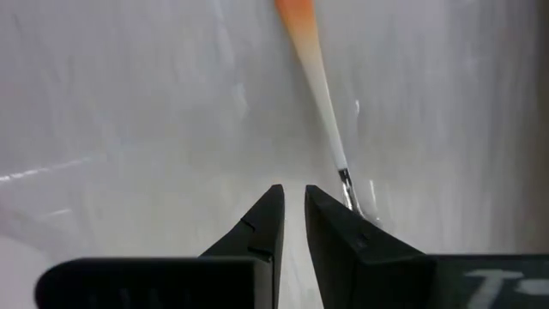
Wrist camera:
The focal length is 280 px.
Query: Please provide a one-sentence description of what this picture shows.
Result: The picture shows a black two-fingered gripper above a pale, slightly shiny surface, with a slender object that is orange at one end, whitish along its length and dark and shiny near its tip.
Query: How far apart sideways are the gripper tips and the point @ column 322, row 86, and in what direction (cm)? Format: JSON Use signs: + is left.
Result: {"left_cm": -1.2}
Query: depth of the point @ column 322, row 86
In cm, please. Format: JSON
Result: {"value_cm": 12.6}
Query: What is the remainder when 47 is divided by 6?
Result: The remainder is 5.
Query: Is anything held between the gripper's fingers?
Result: No, the gap between the fingers appears to be empty.
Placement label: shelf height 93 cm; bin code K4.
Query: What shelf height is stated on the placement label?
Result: 93 cm
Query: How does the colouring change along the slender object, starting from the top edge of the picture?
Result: It fades from orange to whitish and ends in a dark, shiny section.
